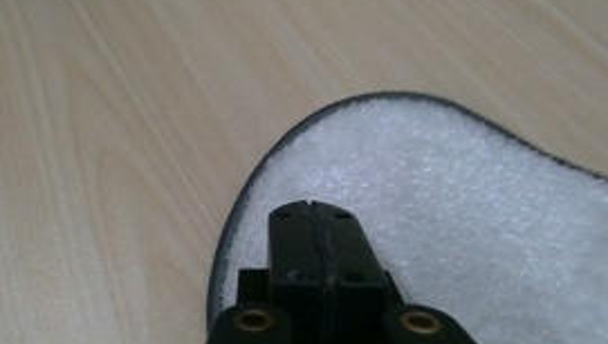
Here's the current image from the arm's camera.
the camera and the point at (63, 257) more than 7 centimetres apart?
Yes.
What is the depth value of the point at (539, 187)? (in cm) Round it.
15 centimetres.
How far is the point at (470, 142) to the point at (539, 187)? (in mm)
23 millimetres.
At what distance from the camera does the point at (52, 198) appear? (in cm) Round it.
15 centimetres.
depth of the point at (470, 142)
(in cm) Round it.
15 centimetres.
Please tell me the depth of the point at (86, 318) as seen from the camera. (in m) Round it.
0.13 metres.
